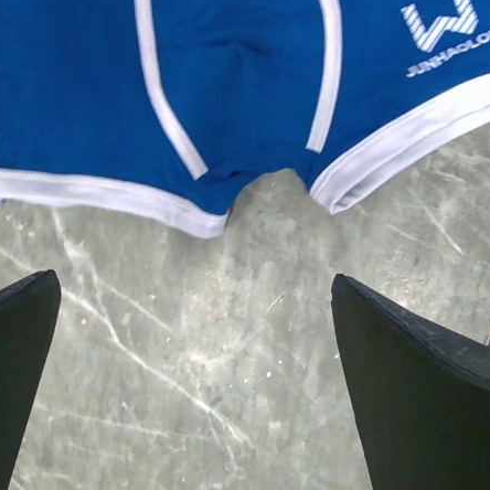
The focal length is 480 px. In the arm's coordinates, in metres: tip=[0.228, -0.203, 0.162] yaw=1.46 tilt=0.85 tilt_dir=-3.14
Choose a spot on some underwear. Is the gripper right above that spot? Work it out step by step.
Underwear: pixel (189, 76)
Where the gripper would land: (235, 244)
Offset right in the picture ~ -0.027 m
Offset up in the picture ~ 0.101 m
Picture right, in the arm's axes = (cos(yaw), sin(yaw)) = (cos(1.46), sin(1.46)) = (0.111, 0.994)
Picture up, in the arm's axes = (-sin(yaw), cos(yaw)) = (-0.994, 0.111)
Move = offset right * picture right + offset up * picture up = -0.027 * (0.111, 0.994) + 0.101 * (-0.994, 0.111) = (-0.103, -0.016) m
Target = tip + move = (0.228, -0.203) + (-0.103, -0.016) = (0.125, -0.219) m
Length of the move = sqrt((-0.103)**2 + (-0.016)**2) = 0.104 m
Lined up (within 0.02 m)? 0.104 >= 0.02, so no
